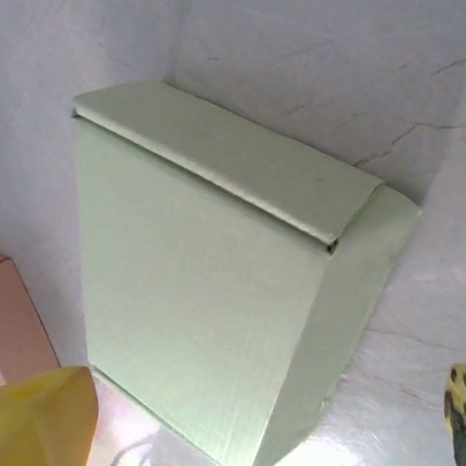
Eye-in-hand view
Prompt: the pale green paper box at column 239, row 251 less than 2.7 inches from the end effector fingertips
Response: Yep.

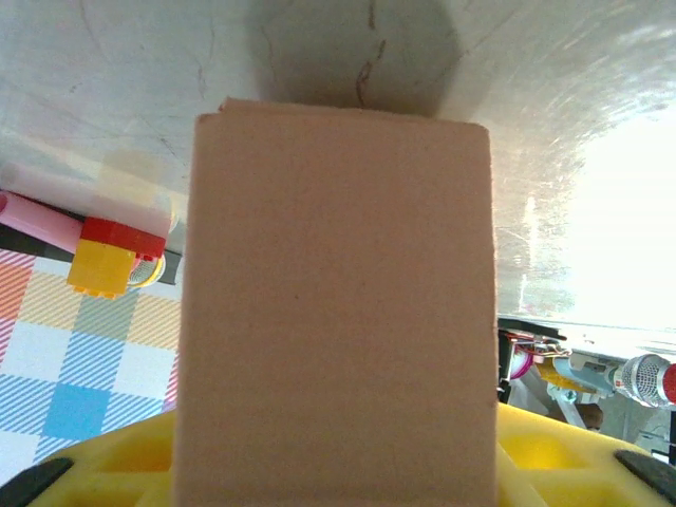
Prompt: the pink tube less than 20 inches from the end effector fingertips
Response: Yep.

